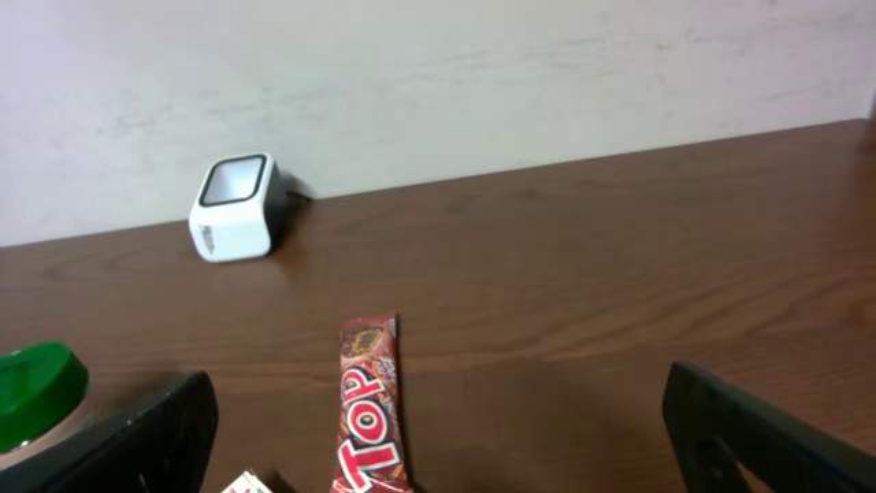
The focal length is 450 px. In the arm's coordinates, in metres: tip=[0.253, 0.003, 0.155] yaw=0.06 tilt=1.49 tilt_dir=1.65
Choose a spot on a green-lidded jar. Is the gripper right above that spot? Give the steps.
Green-lidded jar: at (44, 374)
Where the gripper would land: below the picture
Gap right in the picture: about -0.241 m
Gap up in the picture: about 0.116 m
Picture right, in the arm's axes = (cos(yaw), sin(yaw)) = (cos(0.06), sin(0.06)) = (0.998, 0.060)
Picture up, in the arm's axes = (-sin(yaw), cos(yaw)) = (-0.060, 0.998)
Move = gap right * picture right + gap up * picture up = -0.241 * (0.998, 0.060) + 0.116 * (-0.060, 0.998) = (-0.247, 0.101) m
Target = tip + move = (0.253, 0.003) + (-0.247, 0.101) = (0.006, 0.104) m
Distance to move = sqrt((-0.247)^2 + 0.101^2) = 0.267 m
Lined up (within 0.02 m)? 0.267 >= 0.02, so no
